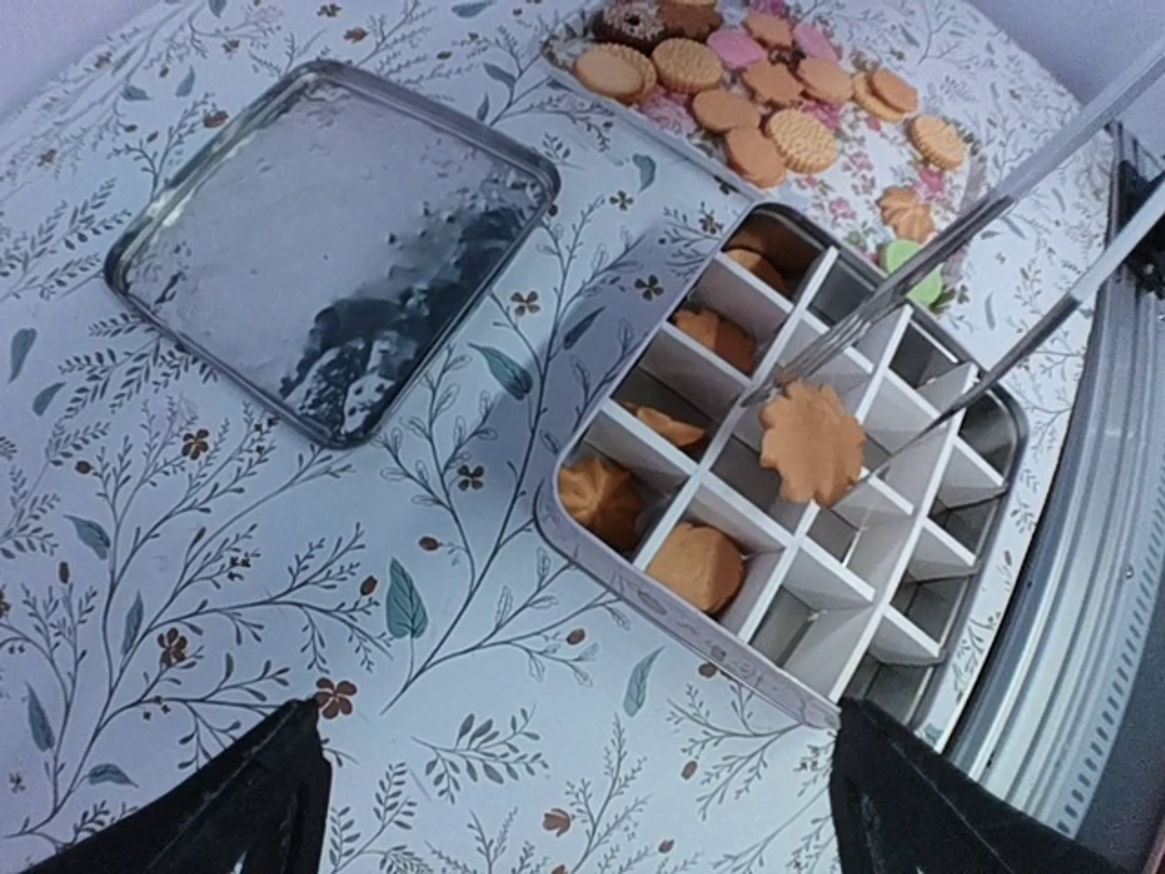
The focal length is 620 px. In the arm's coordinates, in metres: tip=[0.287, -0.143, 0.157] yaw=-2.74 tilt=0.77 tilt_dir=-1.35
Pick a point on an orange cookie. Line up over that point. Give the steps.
Orange cookie: pixel (688, 68)
Where the gripper would land: (516, 669)
Error right in the picture ≈ 0.093 m
Error up in the picture ≈ 0.337 m
Picture right, in the arm's axes = (cos(yaw), sin(yaw)) = (cos(-2.74), sin(-2.74)) = (-0.920, -0.391)
Picture up, in the arm's axes = (-sin(yaw), cos(yaw)) = (0.391, -0.920)
Move = error right · picture right + error up · picture up = 0.093 · (-0.920, -0.391) + 0.337 · (0.391, -0.920) = (0.046, -0.346) m
Target = tip + move = (0.287, -0.143) + (0.046, -0.346) = (0.333, -0.489) m
Length of the move = √(0.046² + (-0.346)²) = 0.349 m
Lined up to begin with (within 0.02 m)? 0.349 ≥ 0.02, so no
